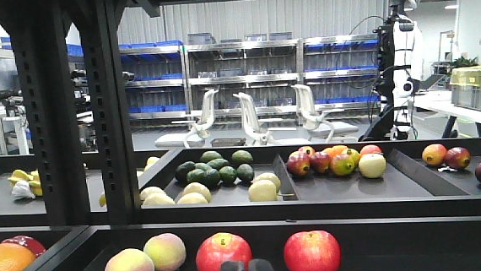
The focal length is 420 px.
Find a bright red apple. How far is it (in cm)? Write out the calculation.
Position in the image: (457, 158)
Endpoints: (457, 147), (457, 169)
Apparent size = 169 - 147 = 22 px
Real size ≈ 7.1 cm
Distance = focal length · real size / apparent size = 420 · 7.1 / 22 = 135.5 cm
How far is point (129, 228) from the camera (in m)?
0.85
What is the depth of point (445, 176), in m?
1.32
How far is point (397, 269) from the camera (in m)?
0.77
